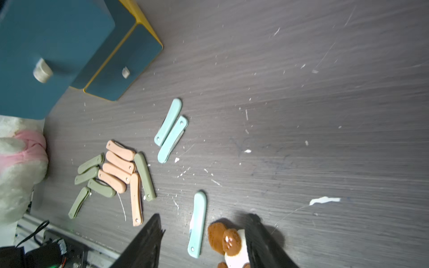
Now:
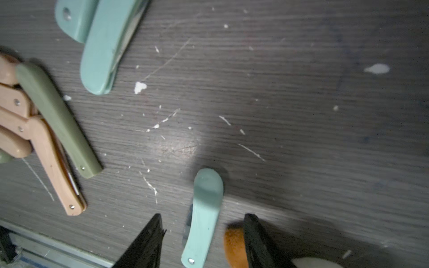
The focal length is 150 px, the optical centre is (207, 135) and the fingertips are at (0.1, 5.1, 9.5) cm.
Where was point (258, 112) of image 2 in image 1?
[216, 166]
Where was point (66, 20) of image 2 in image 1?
[157, 140]
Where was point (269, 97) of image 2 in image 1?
[219, 161]
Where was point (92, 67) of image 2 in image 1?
[162, 153]
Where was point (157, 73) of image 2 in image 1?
[183, 154]
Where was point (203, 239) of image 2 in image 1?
[198, 232]
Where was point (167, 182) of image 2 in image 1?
[183, 201]
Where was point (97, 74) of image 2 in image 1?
[163, 155]
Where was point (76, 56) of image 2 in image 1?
[157, 150]
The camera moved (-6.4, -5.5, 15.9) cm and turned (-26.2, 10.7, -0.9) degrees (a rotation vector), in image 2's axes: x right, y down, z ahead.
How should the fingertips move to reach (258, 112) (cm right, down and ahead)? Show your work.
In image 1: (216, 166)
Lens distortion: small
With the camera's turn undone = (216, 166) rotated by (26.2, -10.7, 0.9) degrees = (187, 96)
Disparity in x = 187 - 258 = -71 px
Pixels from centre = 187 - 207 = -20 px
Depth = (focal length * move right - pixels from centre * move ahead) / disparity = (150 * (-6.4) - (-20) * 15.9) / (-71) = (-960 - (-318)) / (-71) = -642 / (-71) = 9.0 cm
Right of the camera = (x - centre x) * depth / focal length = (258 - 207) * 9.0 / 150 = 3.1 cm
Down from the camera = (y - centre y) * depth / focal length = (112 - 135) * 9.0 / 150 = -1.4 cm
Offset = (right, down, depth) - fingertips = (3.1, -1.4, 9.0) - (0.1, 5.1, 9.5) = (3.0, -6.5, -0.5) cm
Between the fingers? no
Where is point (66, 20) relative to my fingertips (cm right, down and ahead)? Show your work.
In image 1: (157, 140)
Lens distortion: small
With the camera's turn undone = (157, 140) rotated by (26.2, -10.7, 0.9) degrees = (116, 63)
Disparity in x = 116 - 66 = 50 px
Pixels from centre = 116 - 207 = -91 px
Depth = (focal length * move right - pixels from centre * move ahead) / disparity = (150 * (-6.4) - (-91) * 15.9) / 50 = (-960 - (-1446.9)) / 50 = 486.9 / 50 = 9.7 cm
Right of the camera: about -9.1 cm
Down from the camera: about -6.9 cm
Offset = (right, down, depth) - fingertips = (-9.1, -6.9, 9.7) - (0.1, 5.1, 9.5) = (-9.2, -12.0, 0.2) cm
Between the fingers? no
